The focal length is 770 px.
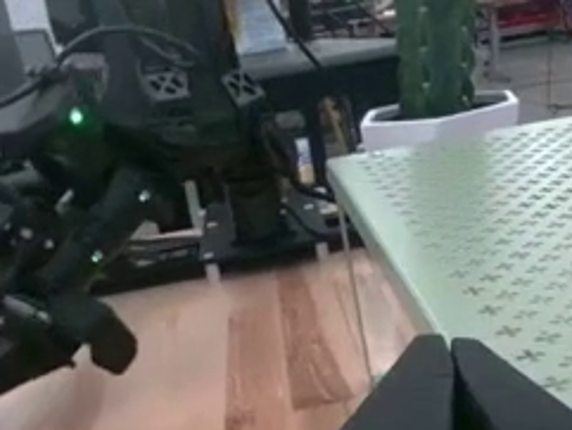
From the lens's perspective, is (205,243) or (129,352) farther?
(205,243)

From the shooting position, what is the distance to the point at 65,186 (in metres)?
0.563

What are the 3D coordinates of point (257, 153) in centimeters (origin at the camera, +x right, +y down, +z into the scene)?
(-2.4, -5.7, 73.5)

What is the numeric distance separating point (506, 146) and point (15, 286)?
1.097 feet

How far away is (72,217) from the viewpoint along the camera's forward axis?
56.2cm

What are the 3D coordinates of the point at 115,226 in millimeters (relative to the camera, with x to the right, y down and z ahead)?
(-121, 9, 576)

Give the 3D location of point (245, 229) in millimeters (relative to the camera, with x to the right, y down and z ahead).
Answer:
(-37, 15, 772)

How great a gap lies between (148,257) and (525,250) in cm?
56.0

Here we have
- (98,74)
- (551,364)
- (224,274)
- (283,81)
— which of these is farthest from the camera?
(283,81)

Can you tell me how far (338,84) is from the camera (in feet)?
4.099

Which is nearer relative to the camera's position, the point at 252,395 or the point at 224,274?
the point at 252,395

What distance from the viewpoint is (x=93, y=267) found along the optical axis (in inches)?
22.22

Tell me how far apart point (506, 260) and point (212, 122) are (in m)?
0.410

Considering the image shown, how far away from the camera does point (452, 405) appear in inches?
3.19

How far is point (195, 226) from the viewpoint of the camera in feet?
2.948

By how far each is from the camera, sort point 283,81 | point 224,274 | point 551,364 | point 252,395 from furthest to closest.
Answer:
point 283,81
point 224,274
point 252,395
point 551,364

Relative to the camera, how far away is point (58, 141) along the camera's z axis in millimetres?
547

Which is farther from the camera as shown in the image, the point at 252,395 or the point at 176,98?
the point at 176,98

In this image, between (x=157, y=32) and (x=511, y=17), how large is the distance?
4.172 m

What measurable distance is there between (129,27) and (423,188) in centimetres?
31.3

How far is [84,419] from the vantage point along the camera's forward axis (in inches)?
20.76

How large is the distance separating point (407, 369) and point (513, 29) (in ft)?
15.260

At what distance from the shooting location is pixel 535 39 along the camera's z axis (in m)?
4.399
